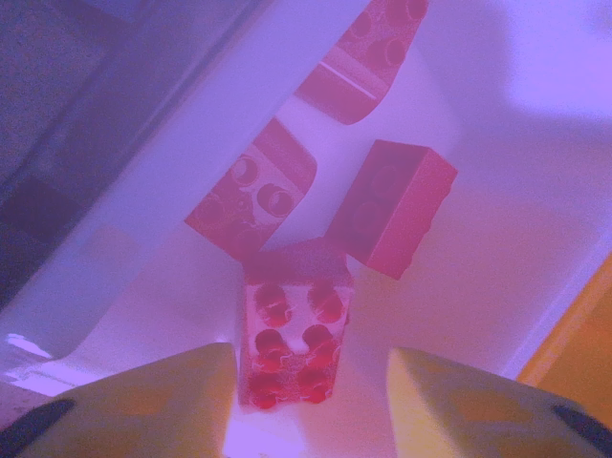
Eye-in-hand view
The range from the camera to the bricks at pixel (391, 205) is 5.0 in.
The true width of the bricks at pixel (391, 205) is 1.3 in.
